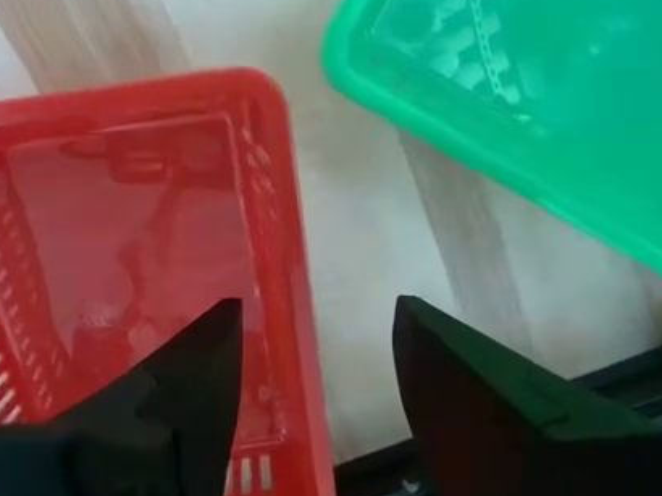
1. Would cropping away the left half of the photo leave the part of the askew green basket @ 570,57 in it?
yes
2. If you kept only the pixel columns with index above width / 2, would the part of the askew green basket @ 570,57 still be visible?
yes
